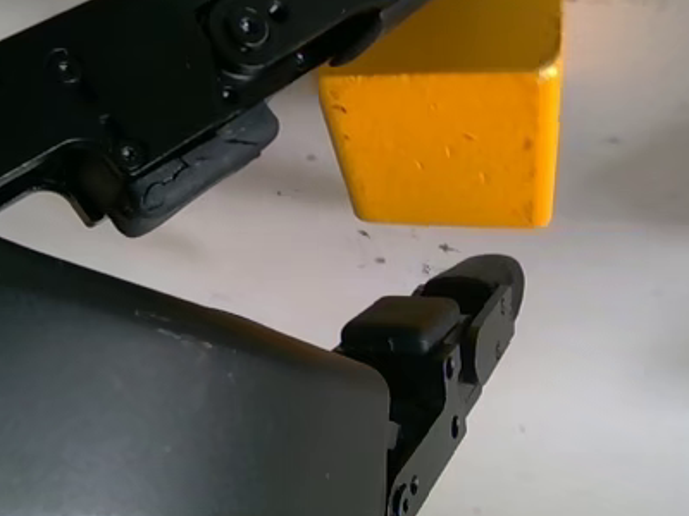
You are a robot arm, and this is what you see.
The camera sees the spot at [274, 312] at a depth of 30.1 cm.
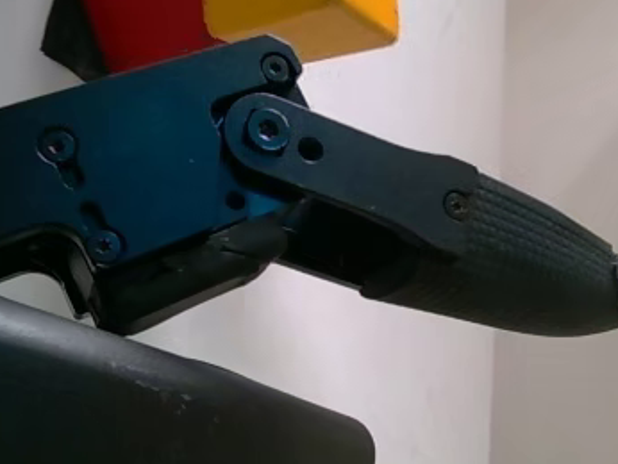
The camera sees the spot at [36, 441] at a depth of 5.8 cm.
